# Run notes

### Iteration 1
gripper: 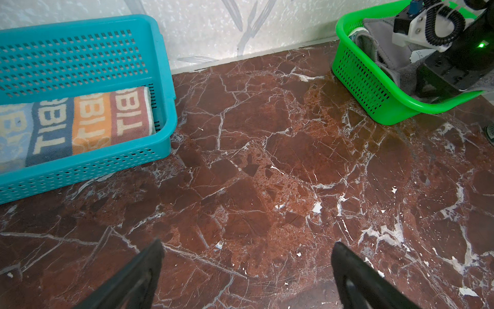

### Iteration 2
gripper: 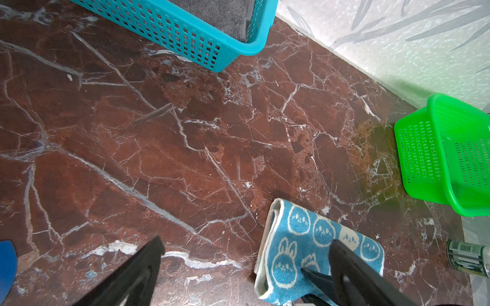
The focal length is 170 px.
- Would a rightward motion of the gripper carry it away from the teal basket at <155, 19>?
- Yes
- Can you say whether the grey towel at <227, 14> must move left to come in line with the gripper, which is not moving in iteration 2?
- No
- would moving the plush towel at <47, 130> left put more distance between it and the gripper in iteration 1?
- Yes
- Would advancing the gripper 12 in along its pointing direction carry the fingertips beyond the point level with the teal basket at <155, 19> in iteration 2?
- Yes
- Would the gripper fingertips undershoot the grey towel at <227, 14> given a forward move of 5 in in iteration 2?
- Yes
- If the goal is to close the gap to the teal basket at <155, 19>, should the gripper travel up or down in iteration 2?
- Up
